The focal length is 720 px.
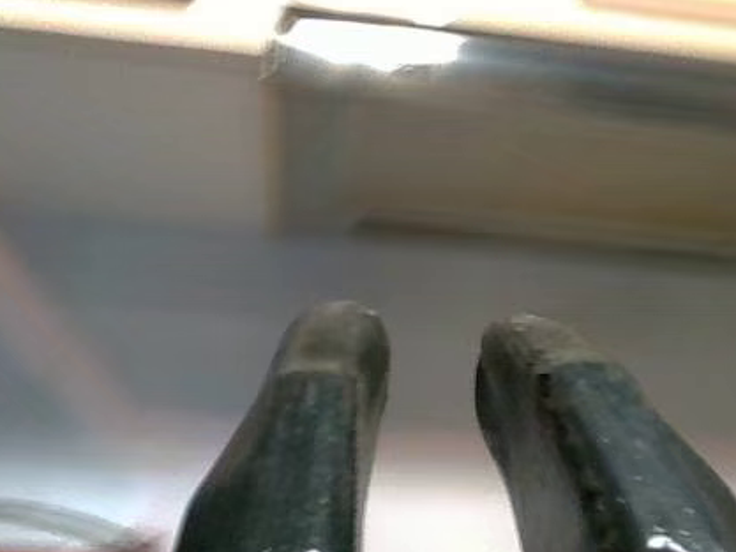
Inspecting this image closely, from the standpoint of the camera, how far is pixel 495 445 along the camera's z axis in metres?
0.092

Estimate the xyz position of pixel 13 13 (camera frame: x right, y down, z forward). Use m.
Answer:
(-0.215, -0.160, 0.429)

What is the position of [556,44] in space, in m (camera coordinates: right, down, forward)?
(0.120, -0.147, 0.446)

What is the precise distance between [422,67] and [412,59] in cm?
1.0

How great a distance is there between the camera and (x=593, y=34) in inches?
17.36

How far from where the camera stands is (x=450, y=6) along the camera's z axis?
0.445 m

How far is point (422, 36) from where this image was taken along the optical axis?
445mm

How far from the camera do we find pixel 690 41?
44.5 cm

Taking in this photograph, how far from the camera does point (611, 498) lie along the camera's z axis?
60 millimetres

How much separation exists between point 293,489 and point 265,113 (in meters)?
0.501

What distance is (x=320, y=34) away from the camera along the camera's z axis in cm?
44.7

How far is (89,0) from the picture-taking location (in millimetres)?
432

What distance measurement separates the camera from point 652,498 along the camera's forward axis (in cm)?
5.9

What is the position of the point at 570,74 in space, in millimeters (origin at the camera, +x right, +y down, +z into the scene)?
(135, -134, 467)
